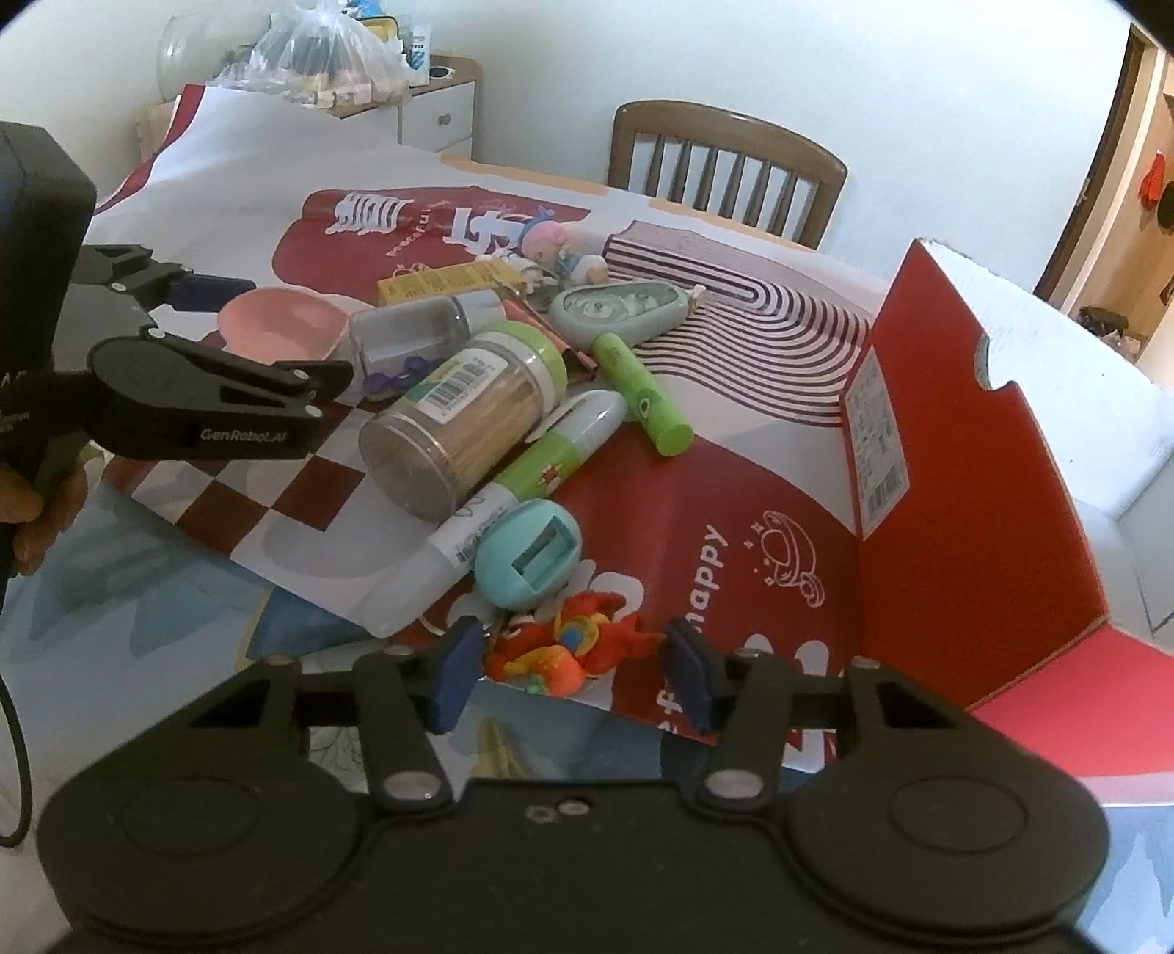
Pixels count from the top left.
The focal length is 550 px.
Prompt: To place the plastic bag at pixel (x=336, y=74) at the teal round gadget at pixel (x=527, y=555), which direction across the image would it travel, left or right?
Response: right

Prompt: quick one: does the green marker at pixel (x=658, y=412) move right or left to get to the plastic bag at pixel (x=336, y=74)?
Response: left

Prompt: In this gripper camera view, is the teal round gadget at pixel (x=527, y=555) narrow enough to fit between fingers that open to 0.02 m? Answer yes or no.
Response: no

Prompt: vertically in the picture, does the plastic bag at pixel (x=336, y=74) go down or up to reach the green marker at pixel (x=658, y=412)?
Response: down

